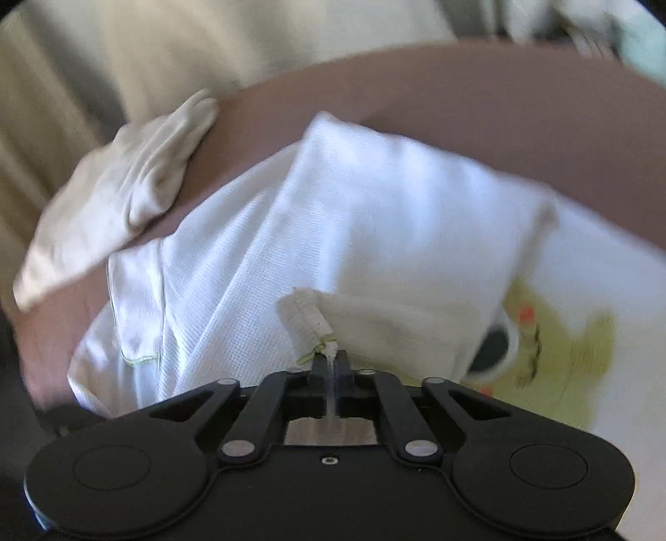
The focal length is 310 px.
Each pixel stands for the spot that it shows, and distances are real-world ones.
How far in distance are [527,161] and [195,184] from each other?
340 mm

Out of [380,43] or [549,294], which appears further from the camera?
[380,43]

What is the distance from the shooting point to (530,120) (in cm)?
22.3

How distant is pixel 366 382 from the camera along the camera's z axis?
9.9cm

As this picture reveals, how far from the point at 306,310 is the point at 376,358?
0.039 metres

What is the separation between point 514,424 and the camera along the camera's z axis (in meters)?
0.061

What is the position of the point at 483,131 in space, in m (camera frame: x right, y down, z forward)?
(0.145, -0.147, 0.231)

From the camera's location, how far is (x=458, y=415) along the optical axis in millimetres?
69

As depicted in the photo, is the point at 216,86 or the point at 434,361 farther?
the point at 216,86

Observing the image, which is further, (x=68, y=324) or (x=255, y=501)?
(x=68, y=324)

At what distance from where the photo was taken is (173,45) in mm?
462

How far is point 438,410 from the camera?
0.252 feet

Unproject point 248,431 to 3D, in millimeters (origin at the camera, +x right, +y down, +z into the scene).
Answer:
(-18, 32, 64)

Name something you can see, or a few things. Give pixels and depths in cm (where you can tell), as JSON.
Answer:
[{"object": "folded cream garment", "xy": [125, 199]}, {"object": "brown table", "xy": [500, 92], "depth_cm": 25.8}, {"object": "white ribbed shirt", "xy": [374, 207]}]

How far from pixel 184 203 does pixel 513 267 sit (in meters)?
0.316

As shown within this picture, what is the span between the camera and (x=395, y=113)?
27.8 cm

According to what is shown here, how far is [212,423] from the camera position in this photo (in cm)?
6.9

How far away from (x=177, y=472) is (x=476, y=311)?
0.145m
